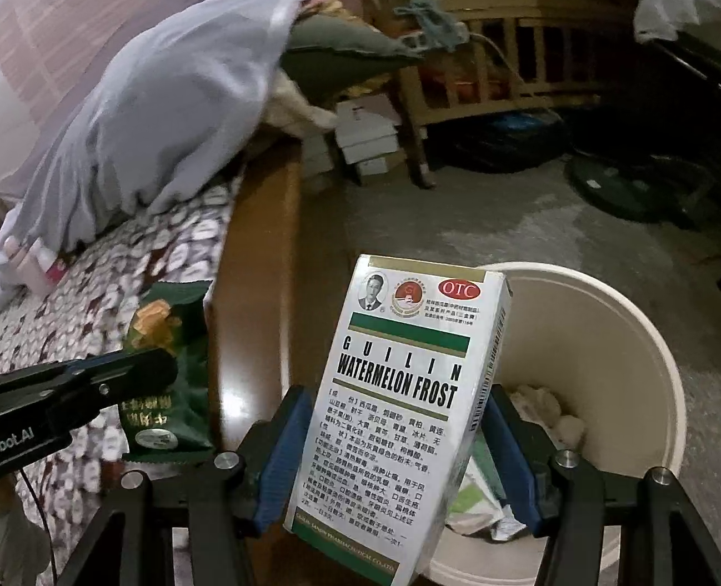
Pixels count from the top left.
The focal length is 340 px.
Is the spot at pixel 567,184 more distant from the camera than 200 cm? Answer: Nope
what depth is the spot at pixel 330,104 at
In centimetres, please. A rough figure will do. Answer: 38 cm
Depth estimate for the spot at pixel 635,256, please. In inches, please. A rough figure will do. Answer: 24 in
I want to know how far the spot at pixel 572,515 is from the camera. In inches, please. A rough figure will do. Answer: 2 in
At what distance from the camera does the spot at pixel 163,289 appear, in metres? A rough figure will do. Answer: 0.14 m
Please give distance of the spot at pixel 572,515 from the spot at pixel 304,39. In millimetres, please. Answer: 417 mm
